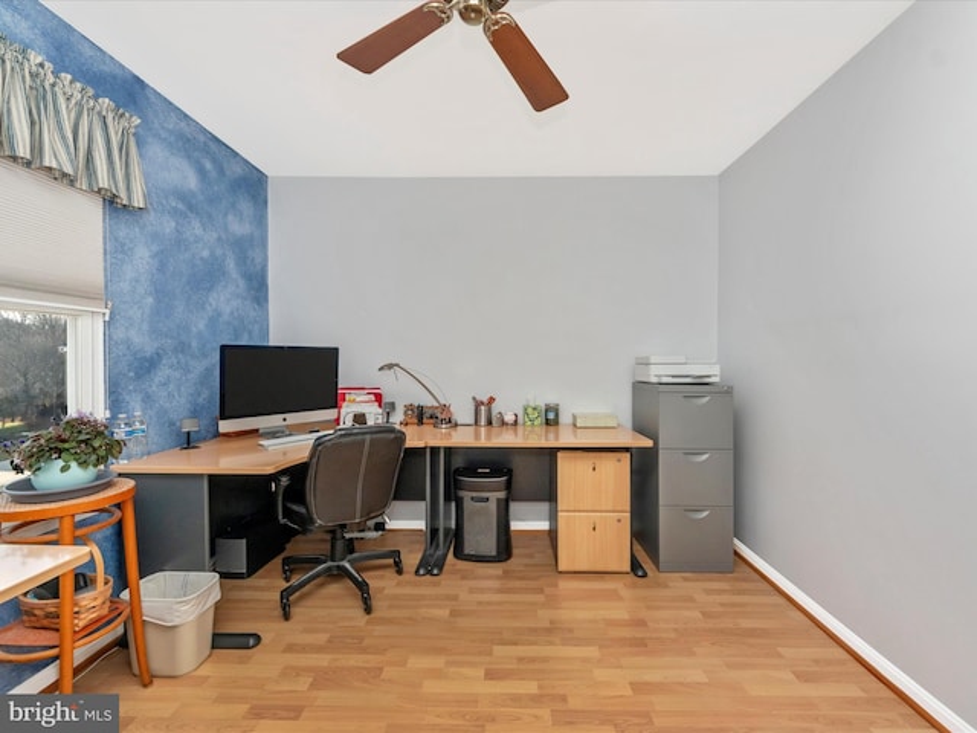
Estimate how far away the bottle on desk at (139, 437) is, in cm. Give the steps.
Edge pixels: (136, 411), (138, 458)
Actual size ≈ 23.3 cm
Size in the image = √((138 - 136)² + (458 - 411)²) = 47 px
Focal length ≈ 450 px
Depth = focal length · actual size / size in the image = 450 · 23.3 / 47 = 223.1 cm
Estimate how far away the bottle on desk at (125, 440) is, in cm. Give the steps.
Edge pixels: (119, 413), (127, 461)
Actual size ≈ 23.0 cm
Size in the image = √((127 - 119)² + (461 - 413)²) = 49 px
Depth = focal length · actual size / size in the image = 450 · 23.0 / 49 = 211.2 cm
